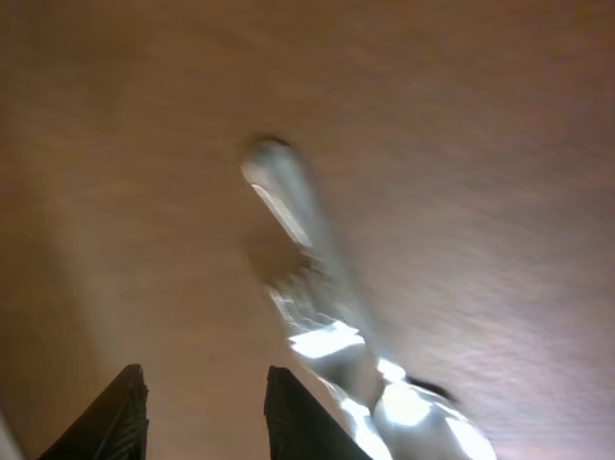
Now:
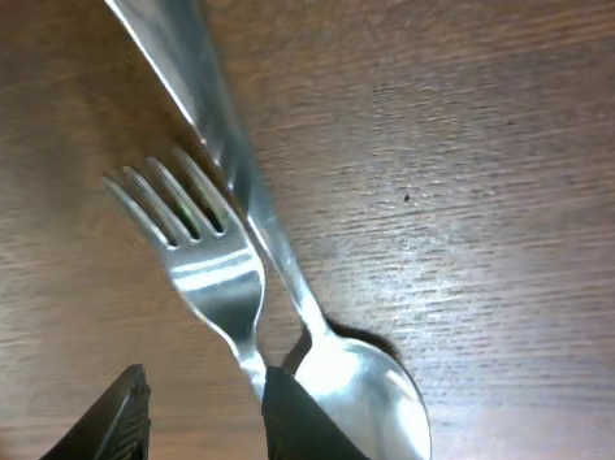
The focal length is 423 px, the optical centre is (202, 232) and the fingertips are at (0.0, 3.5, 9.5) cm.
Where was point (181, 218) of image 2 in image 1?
[307, 309]
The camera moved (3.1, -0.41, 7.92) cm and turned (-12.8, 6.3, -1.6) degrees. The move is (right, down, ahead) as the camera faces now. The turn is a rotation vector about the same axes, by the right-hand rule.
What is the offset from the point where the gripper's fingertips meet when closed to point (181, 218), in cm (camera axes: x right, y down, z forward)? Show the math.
Match in image 1: (307, 309)
Lens distortion: small
With the camera's turn undone = (307, 309) rotated by (12.8, -6.3, 1.6) degrees = (257, 215)
Shift in x = 257 - 181 = 76 px
Pixels from centre = 257 - 202 = 55 px
Depth = (focal length × move right - pixels from centre × move ahead) / shift = (423 × 3.1 - 55 × 7.92) / 76 = (1311.3 - 435.6) / 76 = 875.7 / 76 = 11.5 cm
Right of the camera = (x - centre x) × depth / focal length = (181 - 202) × 11.5 / 423 = -0.6 cm
Down from the camera = (y - centre y) × depth / focal length = (218 - 232) × 11.5 / 423 = -0.4 cm
Offset = (right, down, depth) - fingertips = (-0.6, -0.4, 11.5) - (0.0, 3.5, 9.5) = (-0.6, -3.9, 2.0) cm
Between the fingers? no
